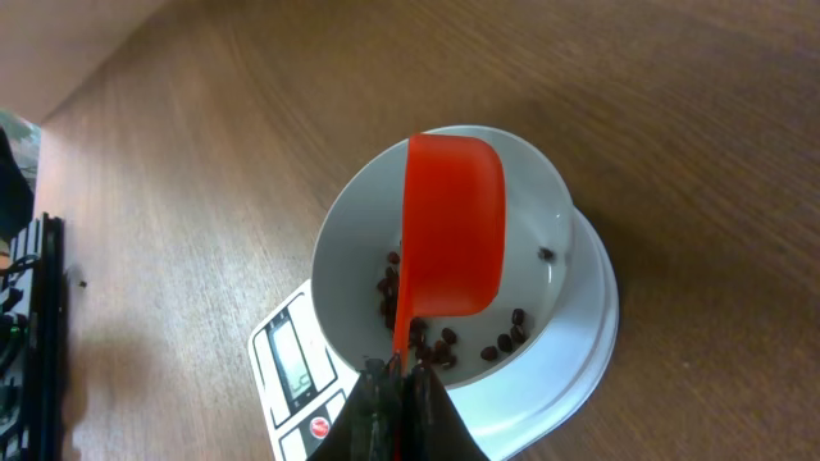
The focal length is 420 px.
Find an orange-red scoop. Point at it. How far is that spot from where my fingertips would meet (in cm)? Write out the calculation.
Where the fingertips would meet: at (405, 382), depth ≈ 9.5 cm
Orange-red scoop: at (454, 215), depth ≈ 11.5 cm
Forward = object depth - fingertip depth = 11.5 - 9.5 = 2.0 cm
Right of the fingertips ≈ 1.3 cm
Down from the fingertips ≈ -3.9 cm
Distance = √(forward² + right² + down²) = √(2.0² + 1.3² + (-3.9)²) = 4.6 cm
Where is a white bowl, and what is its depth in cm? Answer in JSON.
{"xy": [360, 234], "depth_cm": 21.7}
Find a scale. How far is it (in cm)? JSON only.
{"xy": [533, 392], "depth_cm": 17.8}
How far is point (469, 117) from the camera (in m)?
0.312
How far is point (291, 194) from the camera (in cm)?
36.4
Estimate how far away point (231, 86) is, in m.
0.499
